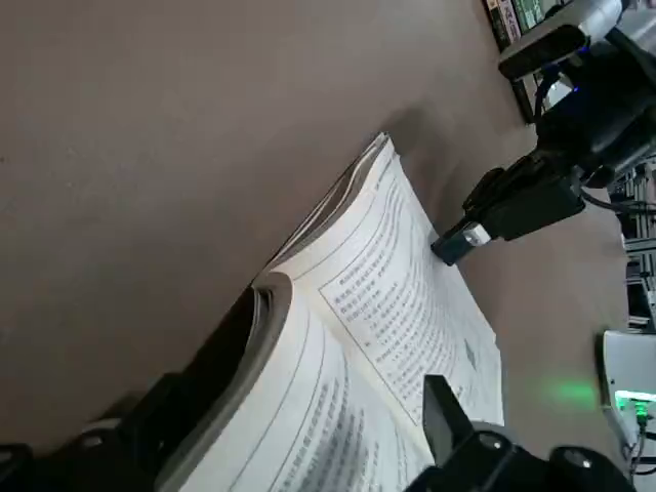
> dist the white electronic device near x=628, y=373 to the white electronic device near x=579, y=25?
665 mm
